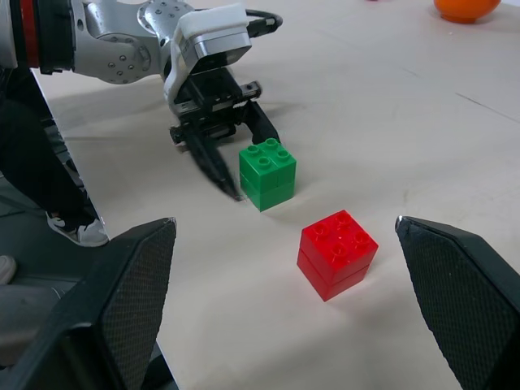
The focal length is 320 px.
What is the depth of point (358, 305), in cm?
18.1
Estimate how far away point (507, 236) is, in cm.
20.9
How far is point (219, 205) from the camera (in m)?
0.24
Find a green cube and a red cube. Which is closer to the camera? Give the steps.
Green cube: at (268, 175), depth ≈ 22.0 cm
Red cube: at (338, 253), depth ≈ 17.0 cm
Comparison: 17.0 < 22.0
Answer: red cube
